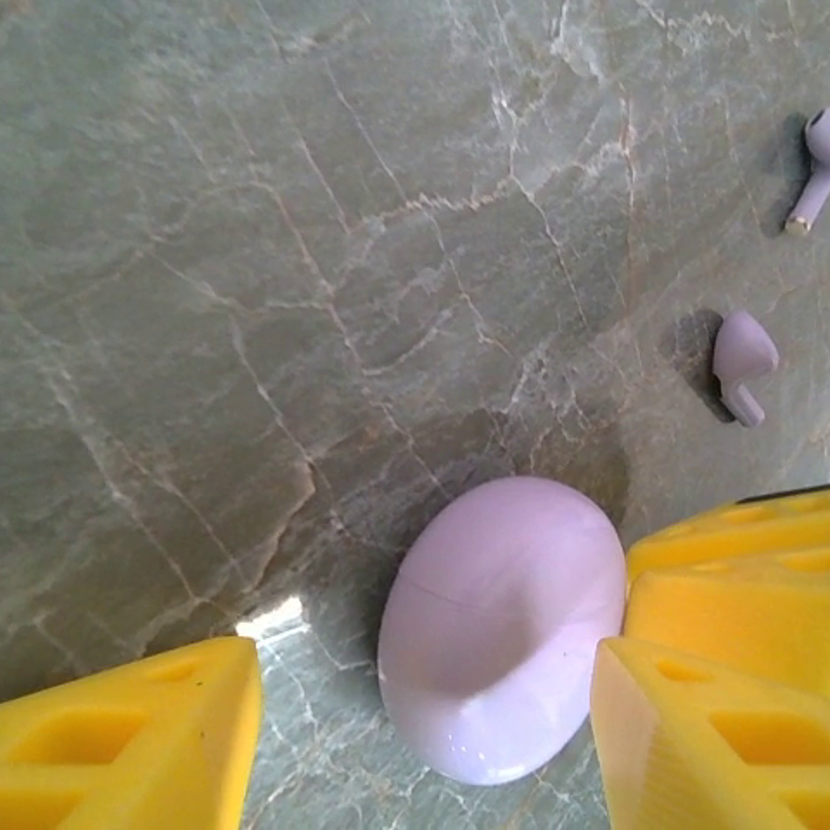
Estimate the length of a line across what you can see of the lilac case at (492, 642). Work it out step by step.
Actual size ≈ 4.8 cm
Opposite edges: (442, 774), (554, 481)
Size in pixels = √((554 − 442)² + (774 − 481)²) = 314 px
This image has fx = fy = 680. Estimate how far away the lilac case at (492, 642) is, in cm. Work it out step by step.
Distance from the camera = focal length × actual size ÷ size in pixels = 680 × 4.8 ÷ 314 = 10.4 cm
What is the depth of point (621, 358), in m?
0.139
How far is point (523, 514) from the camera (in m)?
0.103
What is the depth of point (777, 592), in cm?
9.7
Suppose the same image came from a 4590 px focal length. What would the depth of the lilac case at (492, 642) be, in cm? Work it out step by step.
Distance from the camera = focal length × actual size ÷ size in pixels = 4590 × 4.8 ÷ 314 = 70.2 cm
